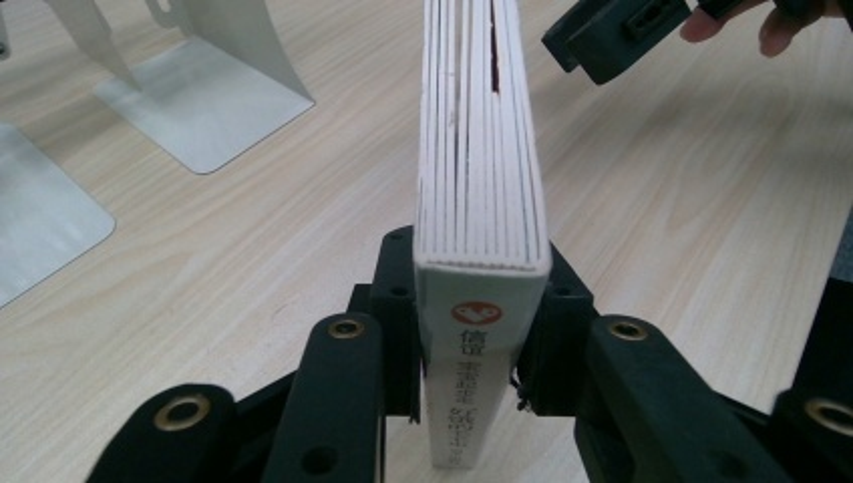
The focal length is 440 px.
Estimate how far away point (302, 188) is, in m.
0.235
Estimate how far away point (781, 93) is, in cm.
28.0
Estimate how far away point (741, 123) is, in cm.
26.3
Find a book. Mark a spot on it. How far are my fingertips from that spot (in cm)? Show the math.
Where the fingertips would meet: at (463, 270), depth ≈ 11.4 cm
Book: at (481, 230), depth ≈ 6.2 cm
Ahead = object depth − fingertip depth = 6.2 − 11.4 = -5.2 cm
Right of the fingertips ≈ -0.2 cm
Down from the fingertips ≈ -0.9 cm
Total distance = √(ahead² + right² + down²) = √((-5.2)² + (-0.2)² + (-0.9)²) = 5.3 cm
